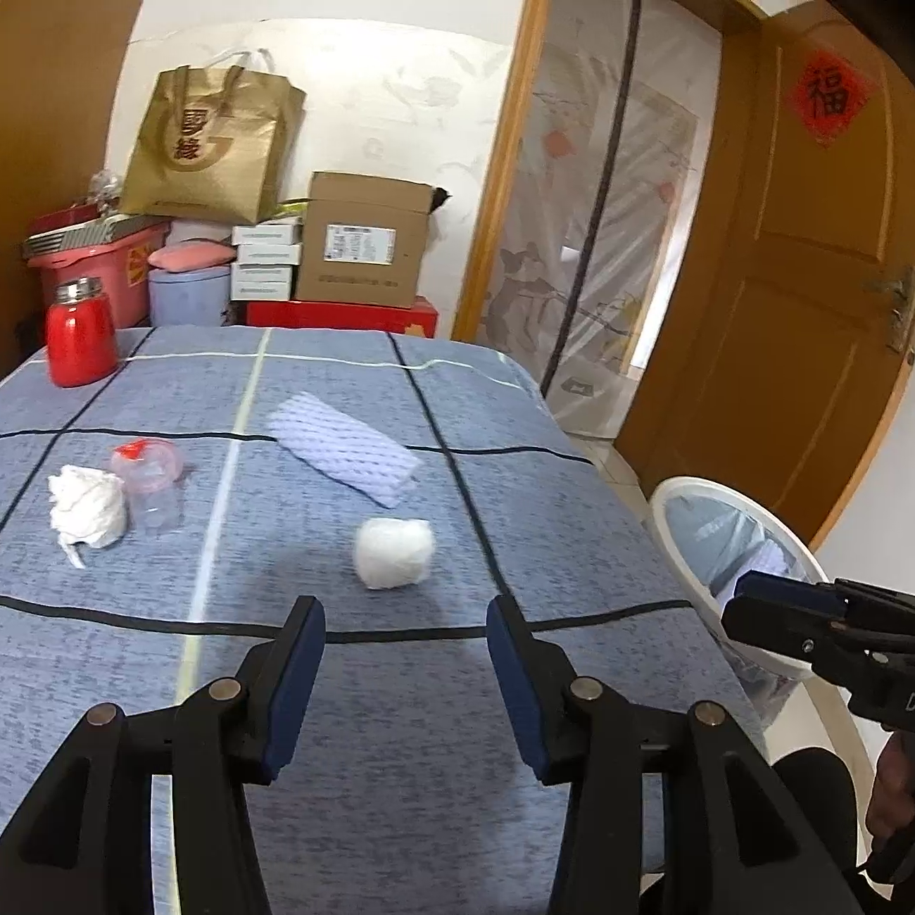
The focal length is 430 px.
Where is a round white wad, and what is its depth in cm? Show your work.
Pixel: (393, 553)
Endpoints: (352, 553), (433, 553)
Size in the image = 433 - 352 = 81 px
Actual size ~ 3.9 cm
Depth = focal length * actual size / size in the image = 430 * 3.9 / 81 = 20.7 cm
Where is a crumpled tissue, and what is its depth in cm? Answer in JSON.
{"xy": [86, 507], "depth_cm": 17.6}
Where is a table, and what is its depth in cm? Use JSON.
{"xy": [414, 728], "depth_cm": 15.4}
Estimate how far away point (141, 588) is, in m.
0.180
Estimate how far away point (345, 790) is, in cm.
12.8
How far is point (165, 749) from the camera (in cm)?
6.1
